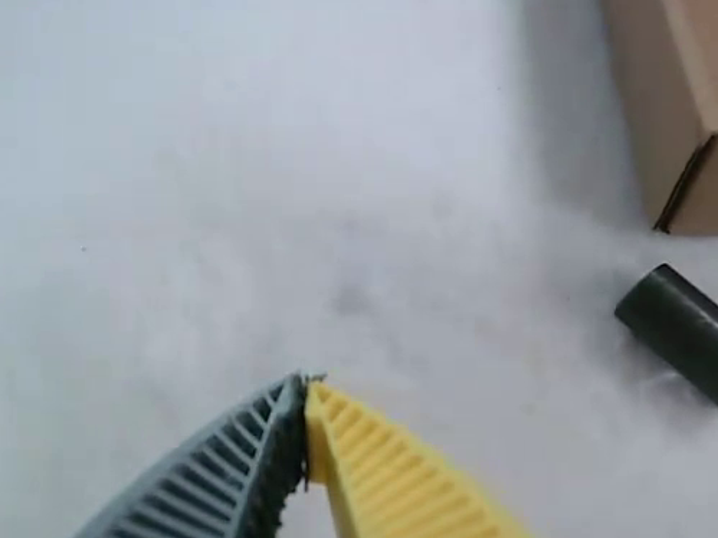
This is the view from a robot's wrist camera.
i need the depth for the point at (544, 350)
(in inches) roughly 7.1 in
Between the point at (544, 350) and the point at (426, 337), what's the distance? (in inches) roughly 1.3 in
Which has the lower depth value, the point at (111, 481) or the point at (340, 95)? the point at (111, 481)
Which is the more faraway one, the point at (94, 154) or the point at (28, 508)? the point at (94, 154)
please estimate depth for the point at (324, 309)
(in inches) roughly 7.8 in
